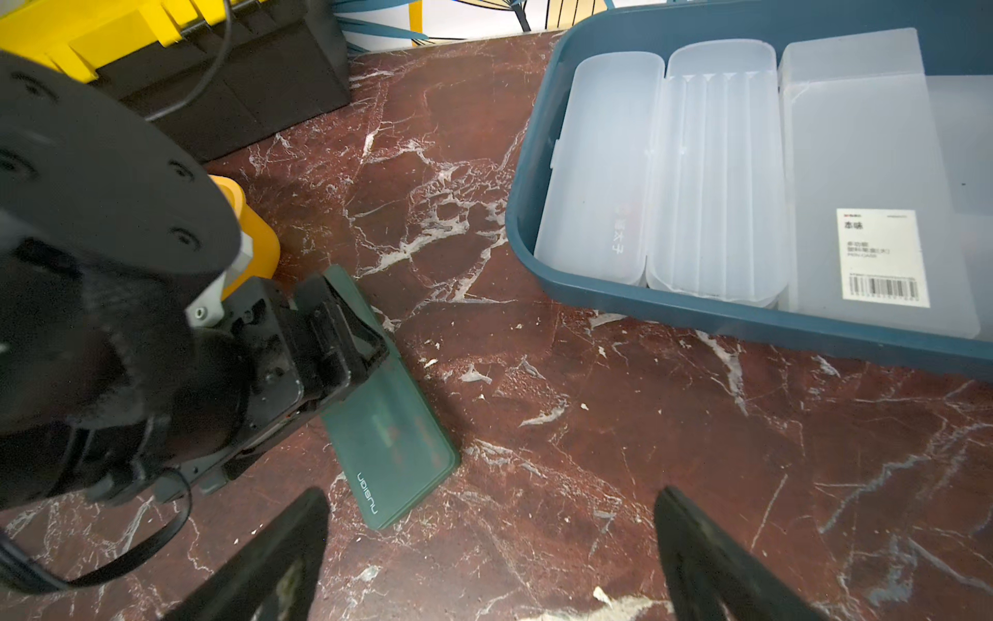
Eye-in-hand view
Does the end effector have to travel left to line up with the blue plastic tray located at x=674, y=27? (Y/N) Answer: N
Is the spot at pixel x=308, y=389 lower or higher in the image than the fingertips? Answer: higher
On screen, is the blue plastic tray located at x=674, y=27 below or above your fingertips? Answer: above
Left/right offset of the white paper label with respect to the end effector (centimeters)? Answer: right 21.2 cm
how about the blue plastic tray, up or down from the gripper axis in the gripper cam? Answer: up
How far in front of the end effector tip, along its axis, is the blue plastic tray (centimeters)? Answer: 29.1 cm
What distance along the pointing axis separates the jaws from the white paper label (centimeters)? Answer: 12.6 cm
